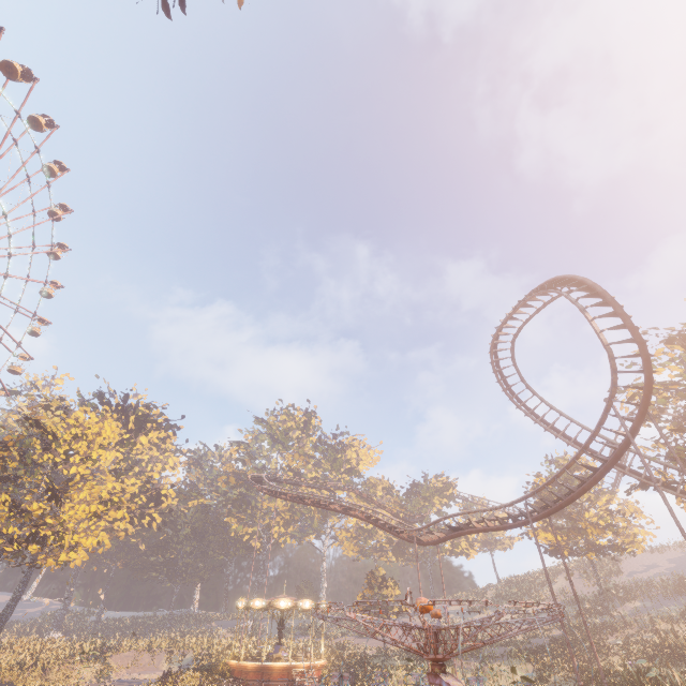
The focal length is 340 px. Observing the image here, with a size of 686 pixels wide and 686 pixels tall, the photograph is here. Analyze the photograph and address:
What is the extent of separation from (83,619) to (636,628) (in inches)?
3502

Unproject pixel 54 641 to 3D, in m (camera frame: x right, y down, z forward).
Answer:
(-31.16, 32.20, 37.00)

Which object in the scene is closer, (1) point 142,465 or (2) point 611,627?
(2) point 611,627

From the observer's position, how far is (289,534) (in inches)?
2596

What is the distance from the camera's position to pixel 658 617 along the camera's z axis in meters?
33.1

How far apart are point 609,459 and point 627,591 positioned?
126 feet

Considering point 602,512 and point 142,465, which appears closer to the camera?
point 602,512

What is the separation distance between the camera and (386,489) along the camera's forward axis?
70.8 meters

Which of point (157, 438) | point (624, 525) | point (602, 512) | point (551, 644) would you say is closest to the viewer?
point (551, 644)

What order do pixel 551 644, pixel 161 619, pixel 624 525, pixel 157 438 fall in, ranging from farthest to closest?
pixel 161 619, pixel 157 438, pixel 624 525, pixel 551 644

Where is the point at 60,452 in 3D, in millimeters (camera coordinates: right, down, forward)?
(-24510, 9534, 29766)

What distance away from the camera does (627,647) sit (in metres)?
27.4

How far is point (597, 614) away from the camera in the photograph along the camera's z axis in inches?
1494

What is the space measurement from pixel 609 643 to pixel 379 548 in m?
39.1

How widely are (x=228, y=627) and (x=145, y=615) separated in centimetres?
2299

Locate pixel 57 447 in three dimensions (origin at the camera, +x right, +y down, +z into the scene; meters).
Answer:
(-24.57, 8.99, 29.50)

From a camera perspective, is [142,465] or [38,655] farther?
[142,465]

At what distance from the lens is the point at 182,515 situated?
66688 mm

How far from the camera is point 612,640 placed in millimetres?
28594

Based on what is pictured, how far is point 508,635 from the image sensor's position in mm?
12031

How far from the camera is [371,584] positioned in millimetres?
40375

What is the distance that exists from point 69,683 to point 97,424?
69.2 ft

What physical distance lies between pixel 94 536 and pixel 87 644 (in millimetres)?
14911
